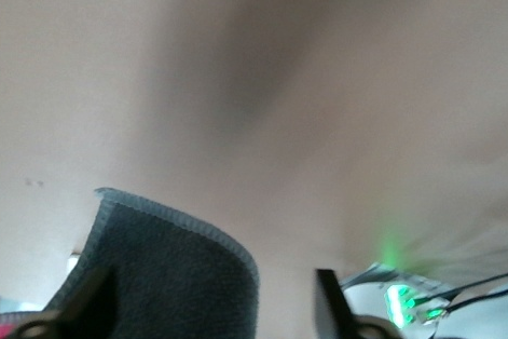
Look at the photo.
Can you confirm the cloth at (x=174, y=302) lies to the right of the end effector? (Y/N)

N

